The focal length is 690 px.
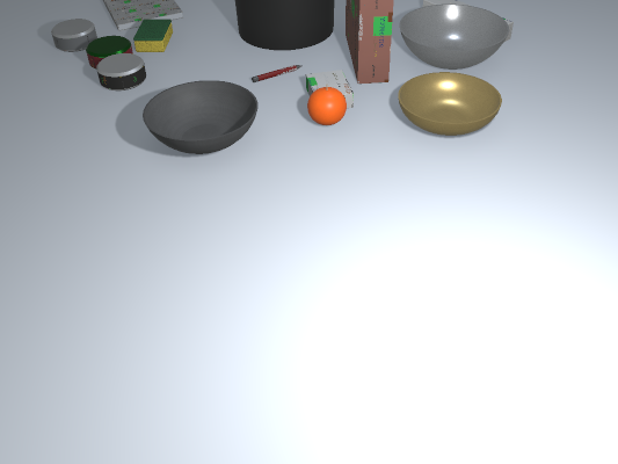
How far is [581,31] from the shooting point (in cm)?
135.9

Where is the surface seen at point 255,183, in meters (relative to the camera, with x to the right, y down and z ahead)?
(-0.079, -0.071, 1.011)

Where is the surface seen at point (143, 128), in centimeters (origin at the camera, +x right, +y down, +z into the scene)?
(-27.5, -17.2, 113.3)

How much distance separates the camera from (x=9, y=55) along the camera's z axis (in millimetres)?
1347

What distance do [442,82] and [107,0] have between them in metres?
0.797

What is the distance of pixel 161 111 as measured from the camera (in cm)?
110.7

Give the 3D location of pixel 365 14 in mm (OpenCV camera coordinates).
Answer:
(94, -360, 1141)

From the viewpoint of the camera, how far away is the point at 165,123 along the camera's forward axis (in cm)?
110.5

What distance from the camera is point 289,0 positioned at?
126.4 cm

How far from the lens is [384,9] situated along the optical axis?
44.80 inches

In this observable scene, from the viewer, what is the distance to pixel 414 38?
51.28 inches

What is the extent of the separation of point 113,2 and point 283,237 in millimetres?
864

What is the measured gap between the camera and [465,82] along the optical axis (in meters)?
1.151

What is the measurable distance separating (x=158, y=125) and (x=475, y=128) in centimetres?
49.6

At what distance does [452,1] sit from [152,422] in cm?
105.8

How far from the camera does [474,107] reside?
1.136 m
